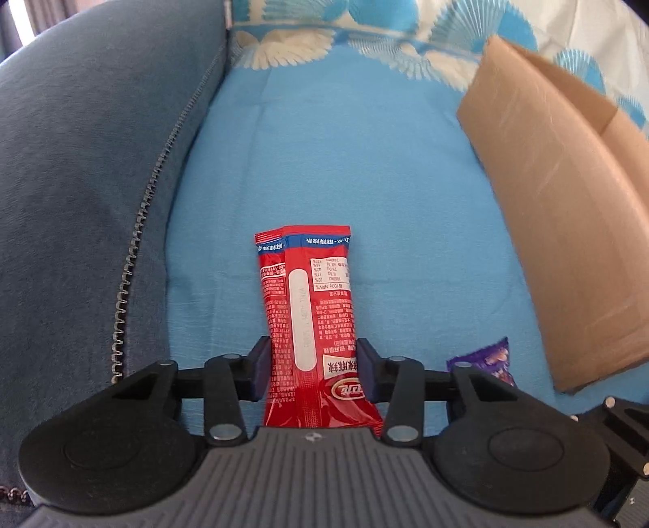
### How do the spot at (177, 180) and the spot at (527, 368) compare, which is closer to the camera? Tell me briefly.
the spot at (527, 368)

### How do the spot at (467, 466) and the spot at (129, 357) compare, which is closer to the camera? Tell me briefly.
the spot at (467, 466)

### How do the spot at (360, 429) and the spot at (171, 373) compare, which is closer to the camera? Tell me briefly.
the spot at (360, 429)

